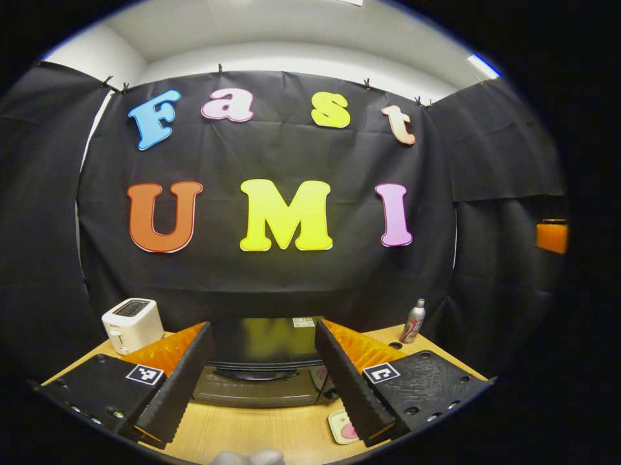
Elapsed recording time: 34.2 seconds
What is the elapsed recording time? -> The elapsed recording time is 34.2 seconds.
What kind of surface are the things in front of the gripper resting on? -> They are resting on a light wood-coloured tabletop.
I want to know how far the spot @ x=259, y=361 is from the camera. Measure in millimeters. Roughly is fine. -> about 261 mm
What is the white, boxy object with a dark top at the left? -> It looks like a white toaster.
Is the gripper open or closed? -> The gripper is open, with a wide gap between its two fingers.
